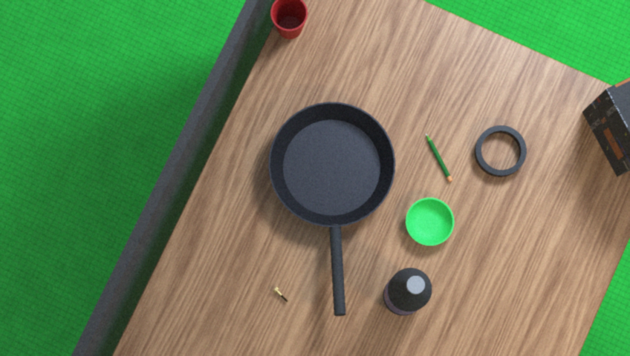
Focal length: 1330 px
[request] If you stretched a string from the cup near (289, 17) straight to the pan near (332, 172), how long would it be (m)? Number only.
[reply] 0.32
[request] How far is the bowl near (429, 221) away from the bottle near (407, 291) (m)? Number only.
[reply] 0.31
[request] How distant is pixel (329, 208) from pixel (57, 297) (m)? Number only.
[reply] 1.03
